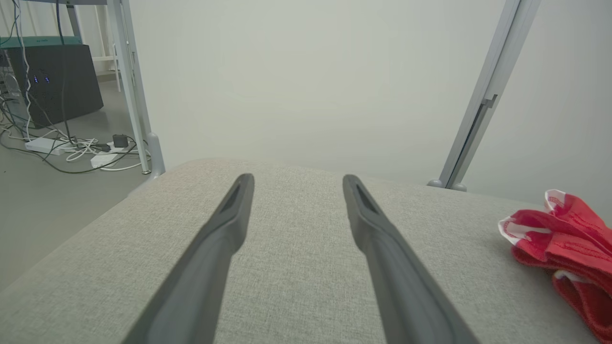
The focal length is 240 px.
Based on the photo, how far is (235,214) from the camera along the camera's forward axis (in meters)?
0.082

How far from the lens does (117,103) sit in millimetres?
1933

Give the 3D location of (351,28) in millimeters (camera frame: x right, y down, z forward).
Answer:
(112, -340, 572)

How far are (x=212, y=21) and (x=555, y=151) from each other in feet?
3.255

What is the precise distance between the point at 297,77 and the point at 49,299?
2.035ft

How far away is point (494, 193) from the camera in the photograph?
68.5 centimetres

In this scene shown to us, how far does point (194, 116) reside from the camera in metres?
0.768

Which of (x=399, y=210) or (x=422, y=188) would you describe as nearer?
(x=399, y=210)

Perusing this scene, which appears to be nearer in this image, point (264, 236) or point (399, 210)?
point (264, 236)

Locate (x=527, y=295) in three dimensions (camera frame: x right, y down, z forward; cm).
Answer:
(21.6, 12.7, 21.7)

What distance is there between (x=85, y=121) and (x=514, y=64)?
2.261m

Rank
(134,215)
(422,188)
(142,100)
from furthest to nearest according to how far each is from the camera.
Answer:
(142,100)
(422,188)
(134,215)

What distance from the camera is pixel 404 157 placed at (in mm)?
692

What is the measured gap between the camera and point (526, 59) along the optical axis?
1.725 feet

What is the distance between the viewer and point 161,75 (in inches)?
28.59

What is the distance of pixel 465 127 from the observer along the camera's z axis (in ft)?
2.047

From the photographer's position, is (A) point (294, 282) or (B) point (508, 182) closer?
(A) point (294, 282)

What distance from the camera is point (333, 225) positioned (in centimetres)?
29.3

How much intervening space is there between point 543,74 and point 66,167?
175.9 centimetres

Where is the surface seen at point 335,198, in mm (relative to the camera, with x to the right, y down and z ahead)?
(44, 48, 351)

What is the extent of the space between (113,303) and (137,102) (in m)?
0.915

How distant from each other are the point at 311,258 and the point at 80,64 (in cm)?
207.8

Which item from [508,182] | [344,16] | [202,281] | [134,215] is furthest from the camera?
[508,182]
